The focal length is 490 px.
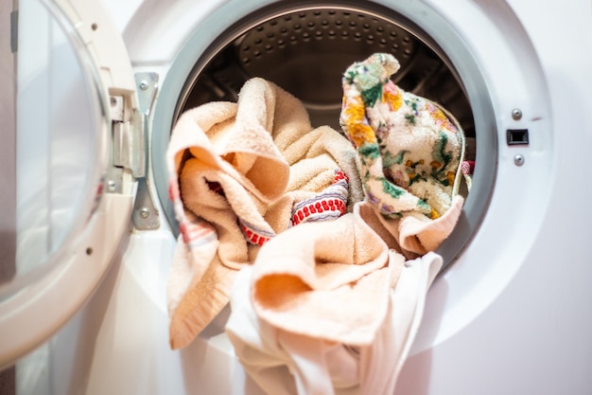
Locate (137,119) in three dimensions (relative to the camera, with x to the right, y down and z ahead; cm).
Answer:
(-20, -10, 61)

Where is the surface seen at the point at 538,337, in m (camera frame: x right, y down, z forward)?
(0.28, 0.16, 0.57)

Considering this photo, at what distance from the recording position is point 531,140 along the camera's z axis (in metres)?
0.59

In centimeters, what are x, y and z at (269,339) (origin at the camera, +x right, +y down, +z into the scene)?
(-3, 15, 50)

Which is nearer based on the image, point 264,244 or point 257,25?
point 264,244

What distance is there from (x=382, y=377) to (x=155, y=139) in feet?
1.29

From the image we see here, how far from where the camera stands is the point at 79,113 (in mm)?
581

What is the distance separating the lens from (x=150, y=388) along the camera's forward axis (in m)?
0.60

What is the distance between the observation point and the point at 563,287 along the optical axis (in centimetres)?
57

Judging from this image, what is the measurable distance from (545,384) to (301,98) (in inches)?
23.7

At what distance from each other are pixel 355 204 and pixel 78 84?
382mm

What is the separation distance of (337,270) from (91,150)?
32 cm

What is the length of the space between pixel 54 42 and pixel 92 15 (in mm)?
64

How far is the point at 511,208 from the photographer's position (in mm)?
591

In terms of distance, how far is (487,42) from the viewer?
0.61 metres

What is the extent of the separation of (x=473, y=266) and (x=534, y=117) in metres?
0.20

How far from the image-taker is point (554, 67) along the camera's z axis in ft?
1.92

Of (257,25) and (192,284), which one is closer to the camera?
(192,284)

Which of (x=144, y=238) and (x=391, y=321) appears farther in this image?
(x=144, y=238)

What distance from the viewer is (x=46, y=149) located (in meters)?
0.60

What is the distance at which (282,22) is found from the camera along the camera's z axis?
29.3 inches
